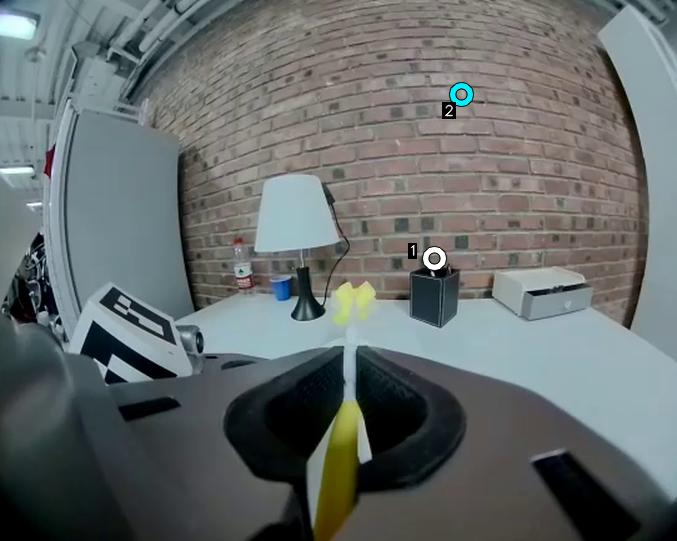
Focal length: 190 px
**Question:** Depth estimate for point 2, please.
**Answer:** The depth is 14.5 in.

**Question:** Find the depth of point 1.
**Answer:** About 20.7 in.

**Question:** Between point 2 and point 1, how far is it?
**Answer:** The distance is about 21.1 in.

